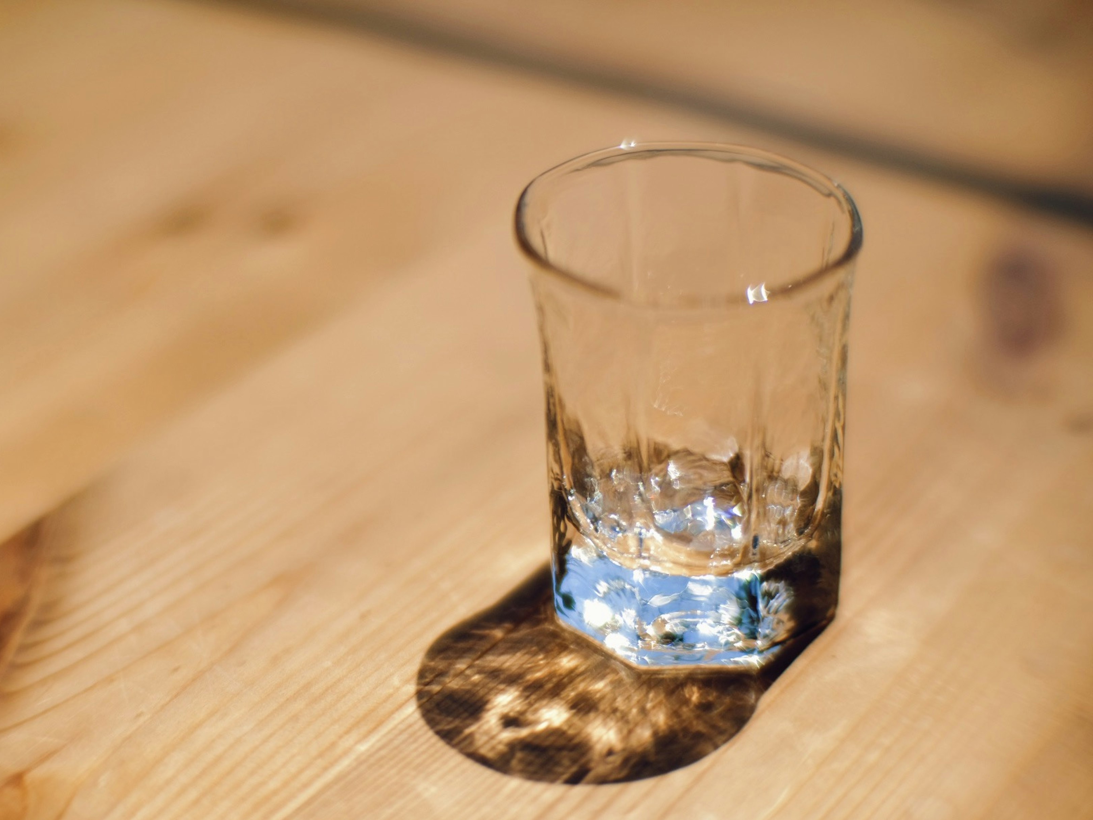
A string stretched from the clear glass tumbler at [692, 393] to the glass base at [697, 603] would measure 3.6 centimeters.
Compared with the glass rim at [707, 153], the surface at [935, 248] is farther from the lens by 9.6 centimeters.
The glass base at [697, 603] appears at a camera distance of 32.0 centimeters.
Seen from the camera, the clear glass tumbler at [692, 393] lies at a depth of 32.6 centimeters.
